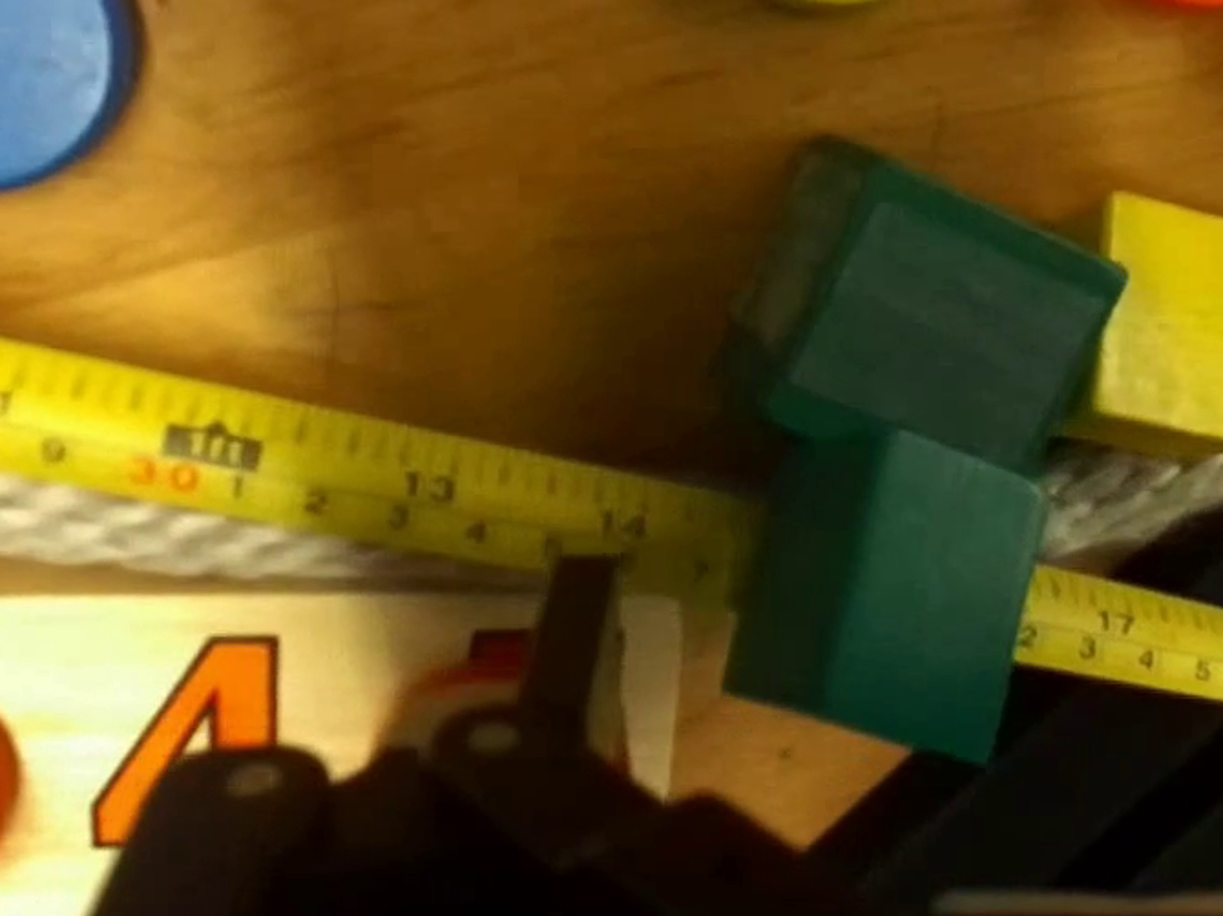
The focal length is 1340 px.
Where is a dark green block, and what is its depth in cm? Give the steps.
Pixel: (880, 610)
Opposite edges: (853, 726), (925, 439)
Size in pixels = √((925 − 853)² + (726 − 439)²) = 296 px
Physical size ≈ 3.5 cm
Distance from the camera = focal length × physical size ÷ size in pixels = 1340 × 3.5 ÷ 296 = 15.8 cm
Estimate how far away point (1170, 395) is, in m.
0.182
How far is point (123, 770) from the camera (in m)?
0.183
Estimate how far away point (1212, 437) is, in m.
0.184
